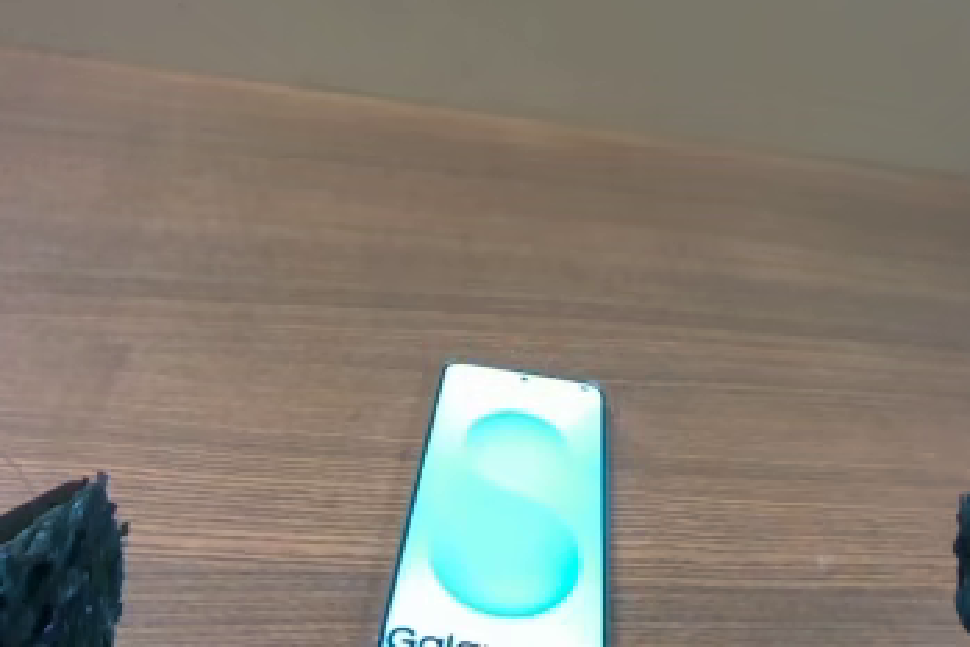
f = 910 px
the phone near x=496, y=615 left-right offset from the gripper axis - left by 1.8 cm
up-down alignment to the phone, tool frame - down by 16.3 cm
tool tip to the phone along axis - 12.7 cm
